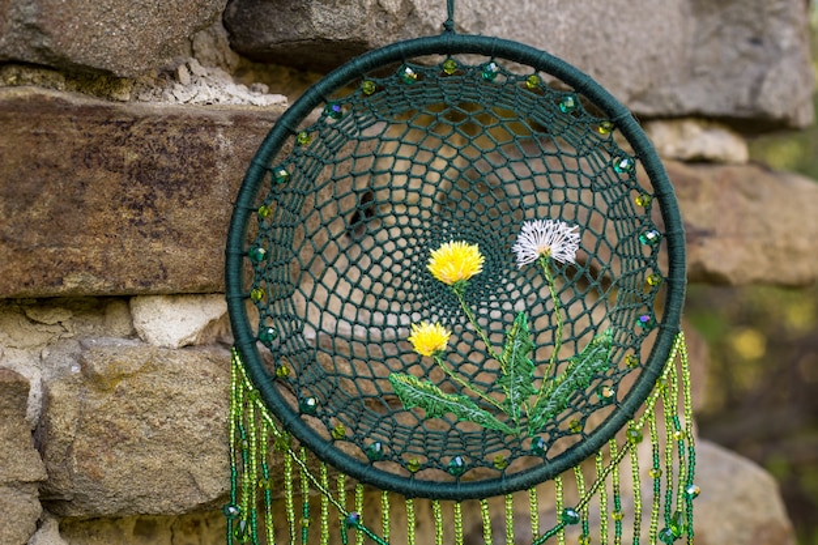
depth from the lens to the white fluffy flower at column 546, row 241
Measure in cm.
72.3 centimeters
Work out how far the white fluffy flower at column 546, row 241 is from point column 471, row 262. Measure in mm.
37 millimeters
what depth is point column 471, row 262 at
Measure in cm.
71.9 centimeters
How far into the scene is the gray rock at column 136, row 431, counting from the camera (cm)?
71.4 centimeters
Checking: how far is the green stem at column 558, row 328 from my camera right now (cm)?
72.5 centimeters
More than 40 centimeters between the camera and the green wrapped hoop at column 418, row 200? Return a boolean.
true
